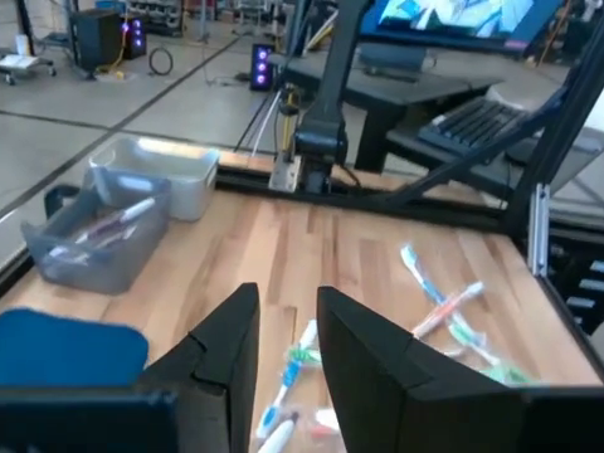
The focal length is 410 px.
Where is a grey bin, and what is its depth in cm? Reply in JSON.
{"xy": [103, 272], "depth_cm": 50.1}
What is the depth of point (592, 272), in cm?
72.5
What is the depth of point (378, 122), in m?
0.971
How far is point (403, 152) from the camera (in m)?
0.940
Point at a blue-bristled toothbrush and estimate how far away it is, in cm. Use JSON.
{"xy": [268, 420], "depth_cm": 38.8}
